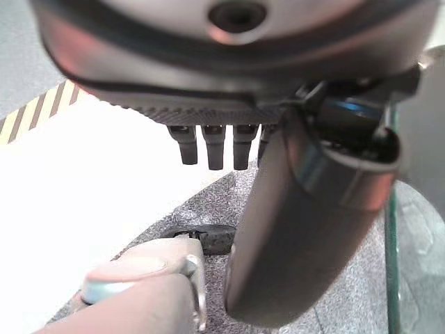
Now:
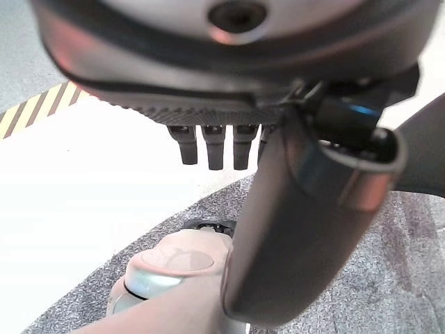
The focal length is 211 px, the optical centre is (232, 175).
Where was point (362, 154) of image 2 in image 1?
on the gripper
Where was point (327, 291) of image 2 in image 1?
hidden
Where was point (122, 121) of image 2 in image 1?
[86, 139]
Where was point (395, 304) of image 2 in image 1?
[368, 282]
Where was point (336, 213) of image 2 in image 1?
on the gripper
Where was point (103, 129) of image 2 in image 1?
[67, 150]
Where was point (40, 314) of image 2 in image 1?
out of view
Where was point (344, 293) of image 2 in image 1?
hidden
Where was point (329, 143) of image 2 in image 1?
on the gripper
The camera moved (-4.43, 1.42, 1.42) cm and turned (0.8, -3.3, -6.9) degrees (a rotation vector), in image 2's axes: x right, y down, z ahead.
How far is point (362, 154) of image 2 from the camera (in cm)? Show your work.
Match in image 1: it moves with the camera, so can't triangulate
Depth ≈ 6.5 cm
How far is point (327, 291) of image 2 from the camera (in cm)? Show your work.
Match in image 1: hidden, so can't triangulate
Depth ≈ 47.0 cm
